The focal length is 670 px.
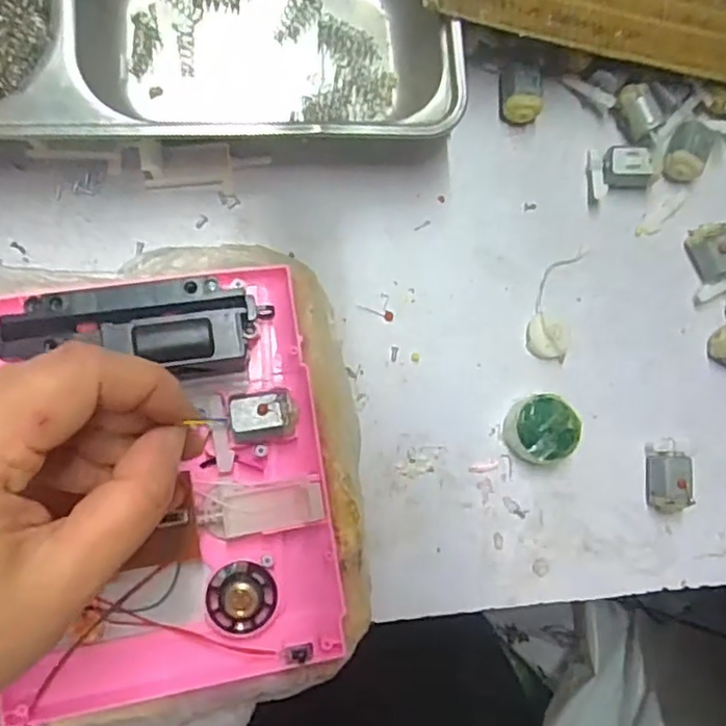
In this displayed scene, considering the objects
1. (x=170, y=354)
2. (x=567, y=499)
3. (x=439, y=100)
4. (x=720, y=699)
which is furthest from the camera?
(x=720, y=699)

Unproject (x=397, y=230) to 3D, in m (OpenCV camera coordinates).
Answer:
(0.017, -0.067, 0.337)

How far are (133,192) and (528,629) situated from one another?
84.6 cm

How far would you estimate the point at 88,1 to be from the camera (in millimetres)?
291

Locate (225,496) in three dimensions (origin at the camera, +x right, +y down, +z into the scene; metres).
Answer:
(-0.056, 0.055, 0.274)

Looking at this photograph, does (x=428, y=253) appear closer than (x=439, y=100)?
No

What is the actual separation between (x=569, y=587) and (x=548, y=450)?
2.84 inches

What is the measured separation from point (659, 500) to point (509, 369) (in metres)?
0.10

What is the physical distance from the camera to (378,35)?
33.5cm

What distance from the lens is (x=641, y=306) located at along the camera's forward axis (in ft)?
1.16

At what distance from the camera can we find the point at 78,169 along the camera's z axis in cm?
31.2

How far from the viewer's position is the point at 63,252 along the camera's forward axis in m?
0.31

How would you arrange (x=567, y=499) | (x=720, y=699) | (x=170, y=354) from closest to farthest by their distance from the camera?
(x=170, y=354), (x=567, y=499), (x=720, y=699)

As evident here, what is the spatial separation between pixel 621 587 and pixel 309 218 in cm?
24.1

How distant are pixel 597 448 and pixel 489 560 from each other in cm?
7.9

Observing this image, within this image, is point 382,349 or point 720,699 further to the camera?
point 720,699

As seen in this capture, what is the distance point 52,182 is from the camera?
0.31m

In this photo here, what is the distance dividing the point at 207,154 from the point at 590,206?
198 mm

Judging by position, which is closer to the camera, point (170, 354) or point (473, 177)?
point (170, 354)

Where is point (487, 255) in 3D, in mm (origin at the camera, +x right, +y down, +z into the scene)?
(64, -55, 343)

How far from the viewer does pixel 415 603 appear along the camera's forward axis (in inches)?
12.49

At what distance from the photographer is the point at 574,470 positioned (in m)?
0.34

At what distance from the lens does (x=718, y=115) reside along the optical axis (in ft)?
1.17
